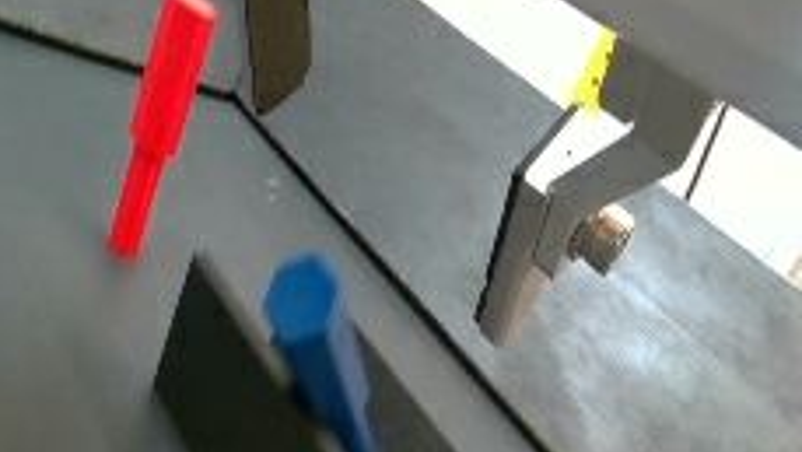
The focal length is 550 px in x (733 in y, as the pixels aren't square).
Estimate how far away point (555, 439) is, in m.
0.359
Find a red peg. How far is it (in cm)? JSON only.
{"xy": [187, 26], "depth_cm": 23.6}
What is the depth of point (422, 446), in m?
0.235
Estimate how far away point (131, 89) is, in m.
0.428
